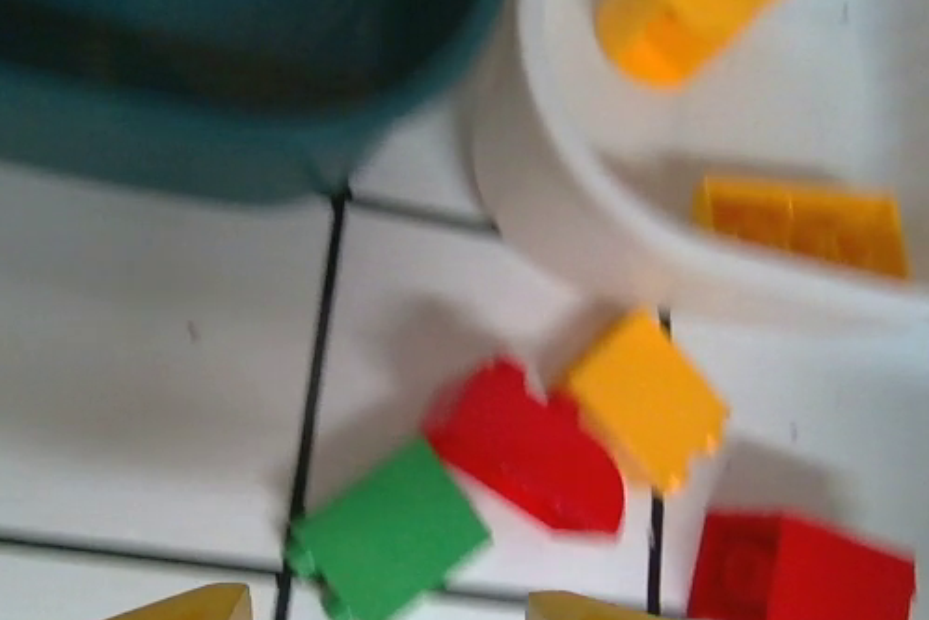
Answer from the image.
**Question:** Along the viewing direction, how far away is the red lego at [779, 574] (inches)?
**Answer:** 6.8in.

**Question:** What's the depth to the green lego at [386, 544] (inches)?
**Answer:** 6.8in.

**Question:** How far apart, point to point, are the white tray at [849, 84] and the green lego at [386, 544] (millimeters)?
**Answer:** 221mm.

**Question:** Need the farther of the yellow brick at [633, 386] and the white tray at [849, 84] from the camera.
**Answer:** The white tray.

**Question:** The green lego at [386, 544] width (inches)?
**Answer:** 1.5in.

